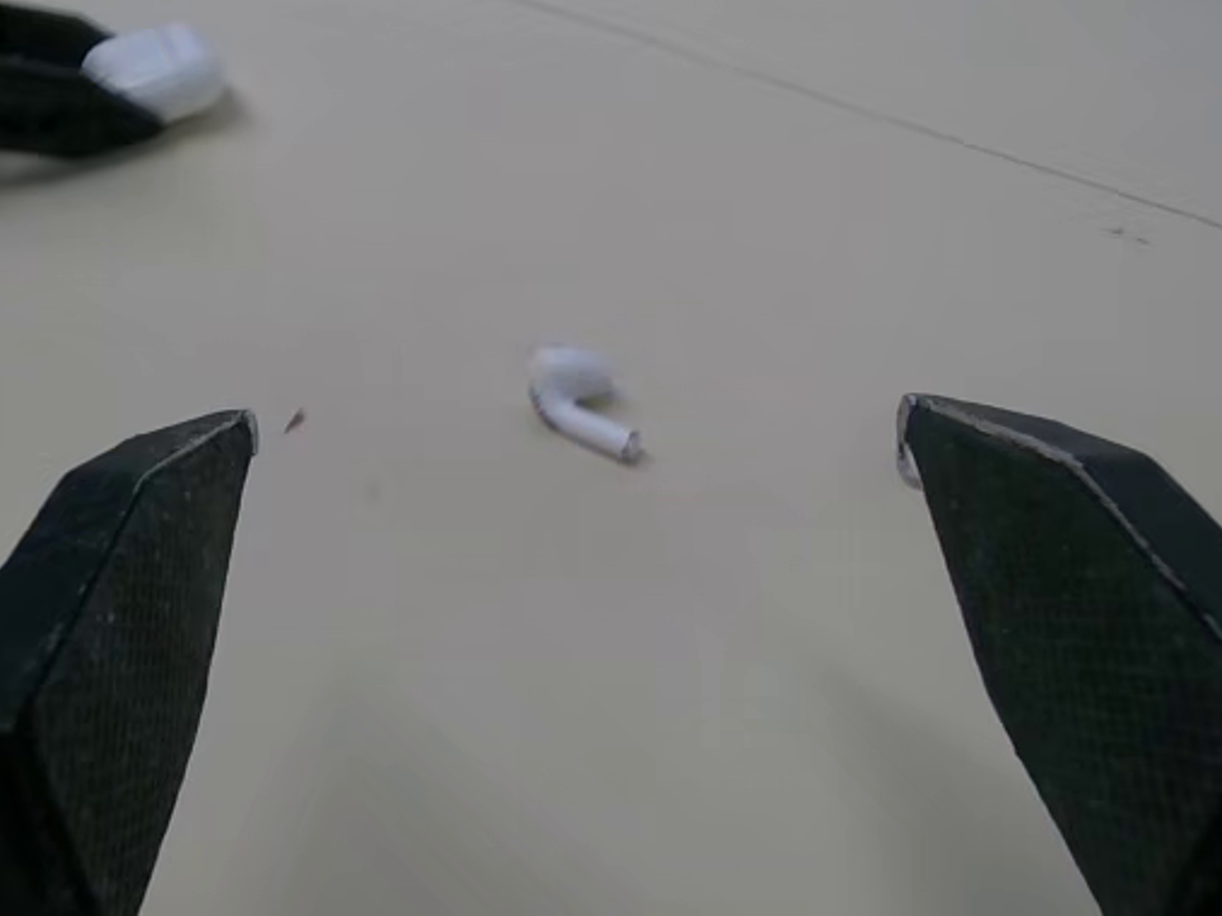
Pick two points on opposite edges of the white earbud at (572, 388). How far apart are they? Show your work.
Real size ≈ 2.5 cm
Edge pixels: (554, 348), (600, 452)
Size in the image = √((600 − 554)² + (452 − 348)²) = 114 px
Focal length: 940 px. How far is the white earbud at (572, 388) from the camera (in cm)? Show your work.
Distance = focal length × real size / size in the image = 940 × 2.5 / 114 = 20.6 cm
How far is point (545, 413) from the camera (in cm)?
20.2
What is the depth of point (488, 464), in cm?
19.5
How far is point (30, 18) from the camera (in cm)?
32.3
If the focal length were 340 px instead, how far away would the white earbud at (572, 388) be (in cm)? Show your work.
Distance = focal length × real size / size in the image = 340 × 2.5 / 114 = 7.5 cm
